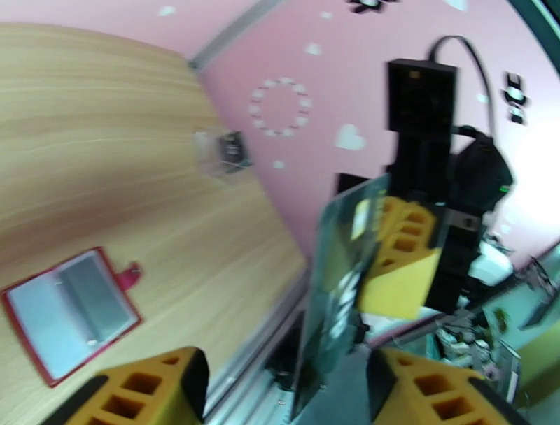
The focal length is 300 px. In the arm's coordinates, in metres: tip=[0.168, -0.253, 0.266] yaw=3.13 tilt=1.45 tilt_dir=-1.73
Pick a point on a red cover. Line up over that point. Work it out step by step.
Red cover: pixel (135, 270)
Going straight down, the gripper lands at: (290, 362)
Gap right in the picture ≈ -0.001 m
Gap up in the picture ≈ 0.159 m
Picture right, in the arm's axes = (cos(yaw), sin(yaw)) = (cos(3.13), sin(3.13)) = (-1.000, 0.012)
Picture up, in the arm's axes = (-sin(yaw), cos(yaw)) = (-0.012, -1.000)
Move = gap right * picture right + gap up * picture up = -0.001 * (-1.000, 0.012) + 0.159 * (-0.012, -1.000) = (-0.001, -0.159) m
New position = tip + move = (0.168, -0.253) + (-0.001, -0.159) = (0.167, -0.412) m
Length of the move = sqrt((-0.001)^2 + (-0.159)^2) = 0.159 m
Lined up to begin with (within 0.02 m)? 0.159 >= 0.02, so no
